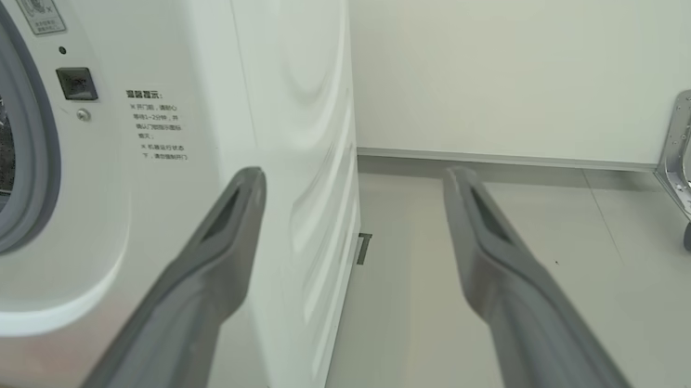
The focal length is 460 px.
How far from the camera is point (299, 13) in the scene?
411mm

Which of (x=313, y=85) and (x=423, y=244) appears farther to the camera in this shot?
(x=423, y=244)

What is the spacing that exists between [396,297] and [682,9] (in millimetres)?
665

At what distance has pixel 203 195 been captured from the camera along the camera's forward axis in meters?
0.29

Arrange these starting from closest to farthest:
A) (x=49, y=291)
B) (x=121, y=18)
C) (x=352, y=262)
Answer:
(x=121, y=18), (x=49, y=291), (x=352, y=262)

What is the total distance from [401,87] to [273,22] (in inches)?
22.35

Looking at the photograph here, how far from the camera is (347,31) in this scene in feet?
2.21

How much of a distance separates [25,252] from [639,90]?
94.1 cm

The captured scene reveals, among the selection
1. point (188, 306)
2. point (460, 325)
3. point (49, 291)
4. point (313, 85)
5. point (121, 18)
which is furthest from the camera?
point (460, 325)

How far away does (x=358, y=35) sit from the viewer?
2.748ft

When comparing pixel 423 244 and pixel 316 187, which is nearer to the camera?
pixel 316 187

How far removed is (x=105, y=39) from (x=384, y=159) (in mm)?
910

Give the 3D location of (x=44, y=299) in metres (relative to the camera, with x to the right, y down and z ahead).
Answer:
(-0.275, 0.095, 0.403)

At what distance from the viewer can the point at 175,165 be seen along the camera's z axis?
277 millimetres

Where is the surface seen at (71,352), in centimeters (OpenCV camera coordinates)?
(-25.2, 14.5, 40.9)

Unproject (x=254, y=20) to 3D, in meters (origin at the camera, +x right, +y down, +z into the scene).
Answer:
(-0.065, -0.121, 0.307)

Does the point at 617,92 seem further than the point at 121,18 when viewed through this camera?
Yes

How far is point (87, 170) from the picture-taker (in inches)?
12.33

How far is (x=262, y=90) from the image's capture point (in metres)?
0.33

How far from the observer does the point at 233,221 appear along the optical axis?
0.09 meters

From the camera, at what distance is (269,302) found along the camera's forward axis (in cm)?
37.1

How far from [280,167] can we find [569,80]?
2.187 ft

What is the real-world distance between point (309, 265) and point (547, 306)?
1.389 feet
